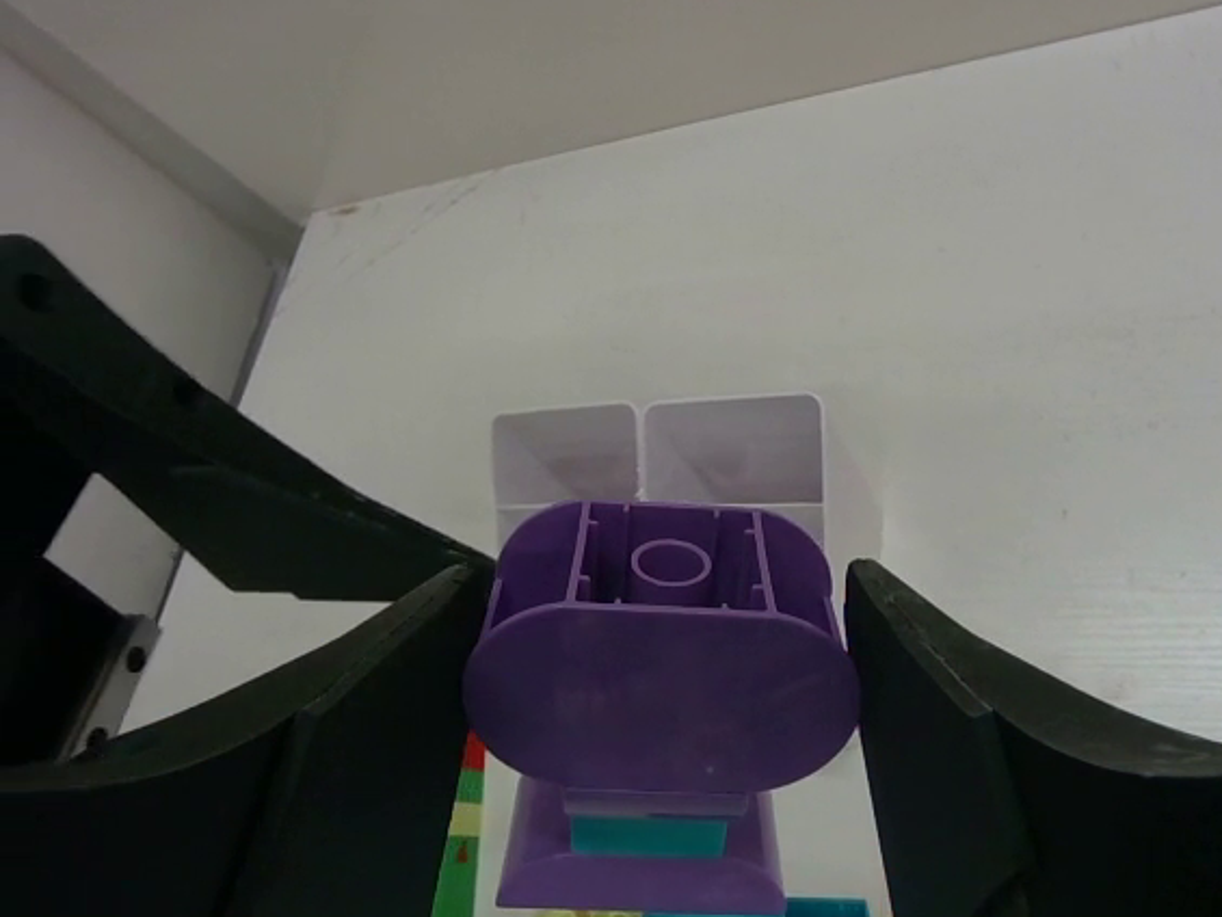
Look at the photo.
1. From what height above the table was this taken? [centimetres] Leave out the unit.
47.0
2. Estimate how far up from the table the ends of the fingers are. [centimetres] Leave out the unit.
34.1
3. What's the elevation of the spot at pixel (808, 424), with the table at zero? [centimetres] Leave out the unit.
10.7
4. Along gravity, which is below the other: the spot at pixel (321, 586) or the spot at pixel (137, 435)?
spot at pixel (321, 586)
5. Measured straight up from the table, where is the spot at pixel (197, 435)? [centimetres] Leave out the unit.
36.8
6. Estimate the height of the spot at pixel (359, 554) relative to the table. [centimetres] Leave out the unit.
32.7
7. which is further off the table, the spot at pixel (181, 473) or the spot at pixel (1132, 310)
spot at pixel (181, 473)
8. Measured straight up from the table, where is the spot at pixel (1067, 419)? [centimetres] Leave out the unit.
0.0
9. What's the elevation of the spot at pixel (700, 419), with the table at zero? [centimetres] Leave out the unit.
11.9
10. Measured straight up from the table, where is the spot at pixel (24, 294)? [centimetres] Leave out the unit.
40.3
